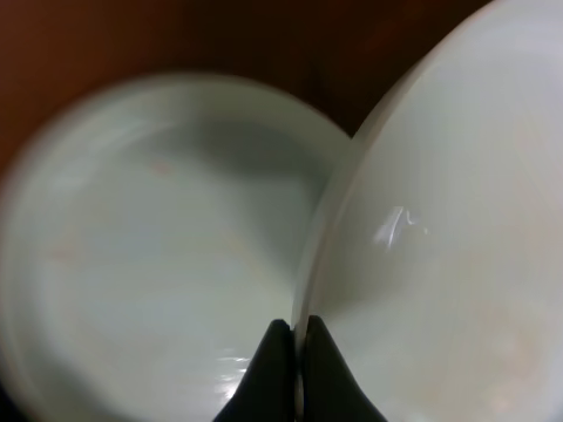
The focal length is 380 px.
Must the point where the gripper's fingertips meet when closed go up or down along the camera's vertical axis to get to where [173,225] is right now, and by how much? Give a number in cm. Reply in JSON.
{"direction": "up", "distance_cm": 2.7}

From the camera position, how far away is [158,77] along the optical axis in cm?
18.2

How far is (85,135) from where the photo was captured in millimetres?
182

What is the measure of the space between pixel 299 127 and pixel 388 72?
0.168 feet

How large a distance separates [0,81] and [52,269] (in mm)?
93

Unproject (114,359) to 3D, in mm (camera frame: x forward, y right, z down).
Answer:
(186, -81, 72)

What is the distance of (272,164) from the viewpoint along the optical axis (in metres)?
0.183

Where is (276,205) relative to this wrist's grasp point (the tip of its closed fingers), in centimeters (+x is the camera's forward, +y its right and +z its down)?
(8.9, -0.4, -3.7)

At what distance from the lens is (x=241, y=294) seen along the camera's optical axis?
0.186 metres

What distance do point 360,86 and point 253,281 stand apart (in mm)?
108

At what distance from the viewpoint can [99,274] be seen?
0.184 metres

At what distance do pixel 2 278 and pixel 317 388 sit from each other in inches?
7.40

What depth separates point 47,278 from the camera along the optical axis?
18.4 centimetres

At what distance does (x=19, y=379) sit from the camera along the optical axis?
187 mm

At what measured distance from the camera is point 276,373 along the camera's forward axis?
0.067m

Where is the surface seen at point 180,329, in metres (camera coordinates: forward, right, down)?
(0.186, -0.049, 0.058)

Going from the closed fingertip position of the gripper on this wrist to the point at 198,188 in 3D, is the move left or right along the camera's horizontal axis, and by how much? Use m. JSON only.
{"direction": "left", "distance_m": 0.041}

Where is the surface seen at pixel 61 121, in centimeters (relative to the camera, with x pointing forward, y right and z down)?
(18.3, -10.6, -4.3)

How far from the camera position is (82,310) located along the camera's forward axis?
0.607 ft

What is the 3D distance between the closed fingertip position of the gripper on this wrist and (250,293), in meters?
0.093

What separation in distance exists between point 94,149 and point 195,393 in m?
0.128
